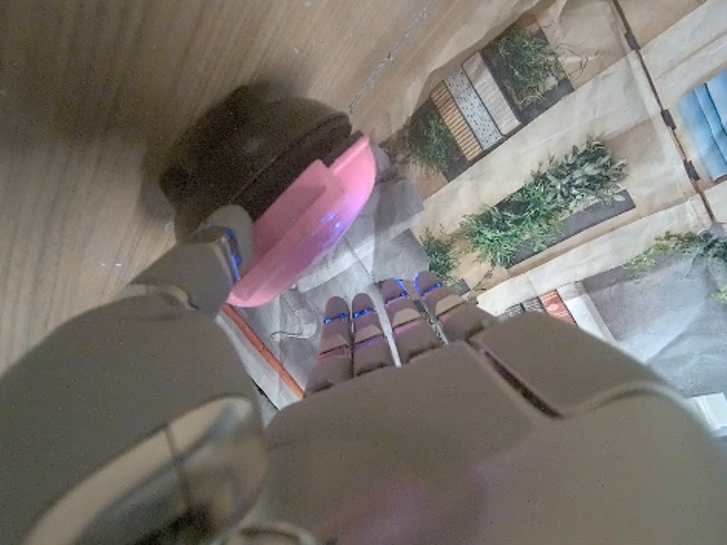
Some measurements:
[INFO] depth reading for the point at (314, 152): 0.156 m
[INFO] depth reading for the point at (14, 76): 0.081 m
[INFO] depth reading for the point at (619, 232): 0.552 m
